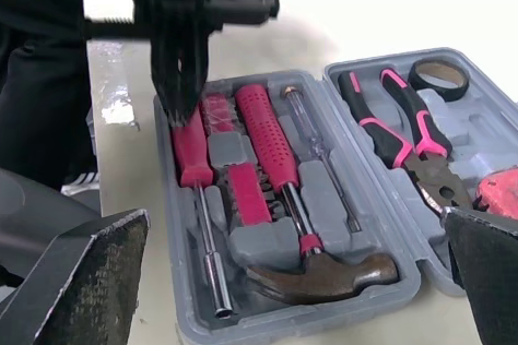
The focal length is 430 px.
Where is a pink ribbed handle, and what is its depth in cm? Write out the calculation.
Position in the image: (270, 144)
Edges: (253, 143), (282, 131)
Apparent span = √((282 - 253)² + (143 - 131)²) = 31 px
Real span ≈ 2.1 cm
Depth = focal length · real span / apparent span = 430 · 2.1 / 31 = 29.1 cm
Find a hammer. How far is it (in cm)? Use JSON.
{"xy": [326, 281], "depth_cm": 20.8}
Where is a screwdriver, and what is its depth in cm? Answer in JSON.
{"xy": [190, 137], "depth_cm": 26.9}
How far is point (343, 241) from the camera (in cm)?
22.6
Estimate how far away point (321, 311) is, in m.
0.20
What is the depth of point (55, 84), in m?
0.79
